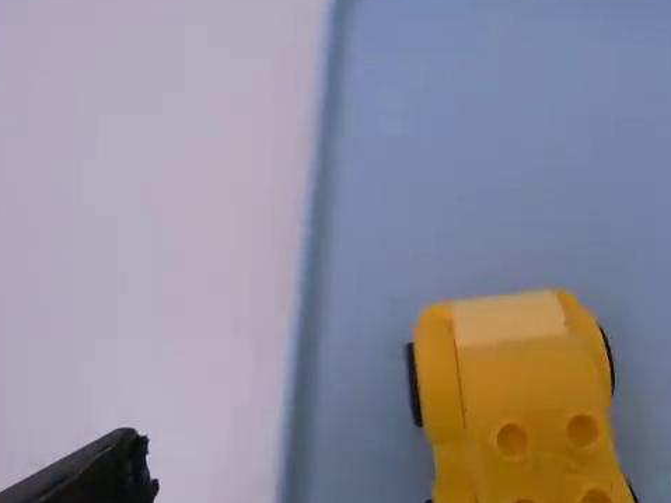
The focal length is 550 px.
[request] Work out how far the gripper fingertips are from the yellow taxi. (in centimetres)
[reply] 4.7 centimeters
